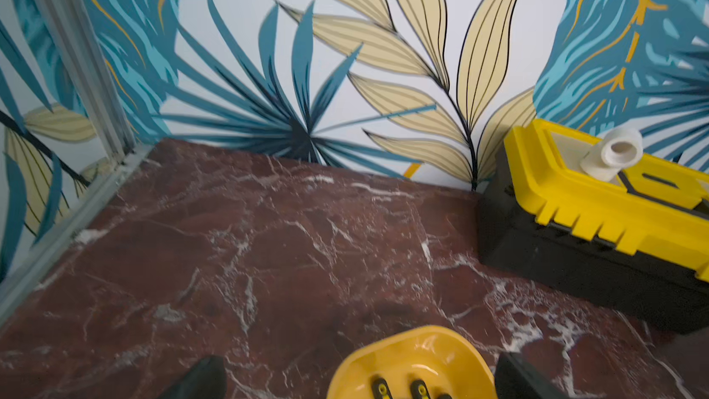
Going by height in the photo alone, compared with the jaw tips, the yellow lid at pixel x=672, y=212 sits higher.
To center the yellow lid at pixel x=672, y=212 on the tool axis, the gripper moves 36.0 cm to the right and 6.8 cm down.
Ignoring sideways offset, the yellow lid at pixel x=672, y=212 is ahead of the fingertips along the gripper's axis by 22.5 cm.
